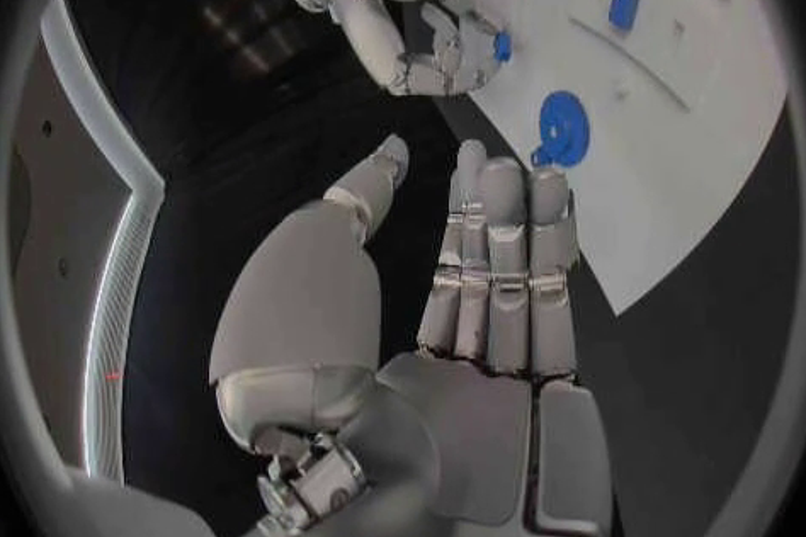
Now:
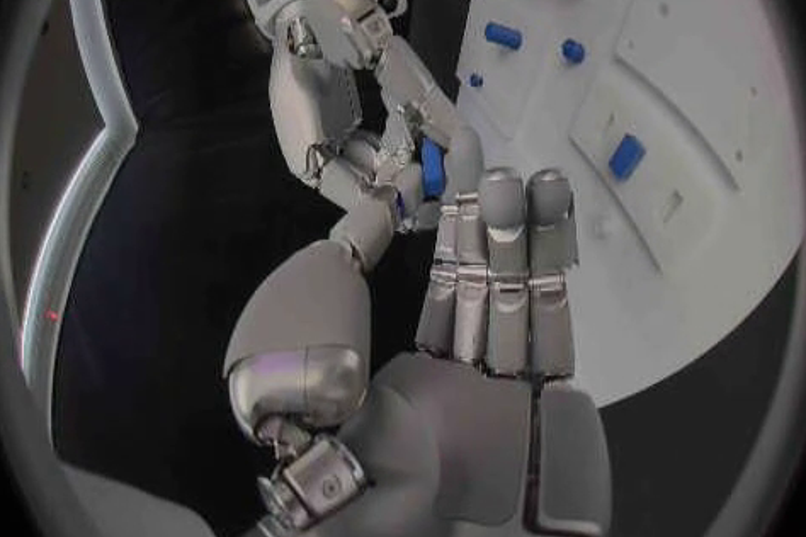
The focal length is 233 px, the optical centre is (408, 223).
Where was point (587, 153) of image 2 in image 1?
[588, 24]
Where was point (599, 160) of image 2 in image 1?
[601, 24]
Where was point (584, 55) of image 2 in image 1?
out of view
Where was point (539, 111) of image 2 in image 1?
[537, 5]
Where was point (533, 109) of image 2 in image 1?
[531, 7]
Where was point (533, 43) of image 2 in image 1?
out of view
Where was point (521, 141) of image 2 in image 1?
[527, 42]
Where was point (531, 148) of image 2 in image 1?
[538, 44]
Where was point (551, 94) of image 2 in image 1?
out of view
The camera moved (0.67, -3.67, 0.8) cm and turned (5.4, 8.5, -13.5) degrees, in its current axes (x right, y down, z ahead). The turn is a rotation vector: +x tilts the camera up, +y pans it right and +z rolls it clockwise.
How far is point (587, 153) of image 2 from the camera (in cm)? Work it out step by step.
In image 1: (588, 24)
Lens distortion: too large to triangulate
Estimated depth ≈ 14.9 cm
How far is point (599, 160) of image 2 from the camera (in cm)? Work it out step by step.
In image 1: (601, 24)
Lens distortion: too large to triangulate
Estimated depth ≈ 13.9 cm
